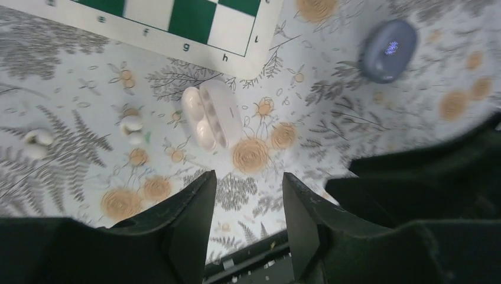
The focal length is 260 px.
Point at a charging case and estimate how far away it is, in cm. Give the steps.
Position in the image: (207, 102)
Endpoints: (189, 124), (236, 107)
Apparent size = sqrt((236 - 189)^2 + (124 - 107)^2) = 50 px
Physical size: about 5.0 cm
Distance from the camera = focal length * physical size / apparent size = 260 * 5.0 / 50 = 26.0 cm
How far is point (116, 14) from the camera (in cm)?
21.8
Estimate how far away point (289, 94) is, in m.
0.269
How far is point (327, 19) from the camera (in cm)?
25.4
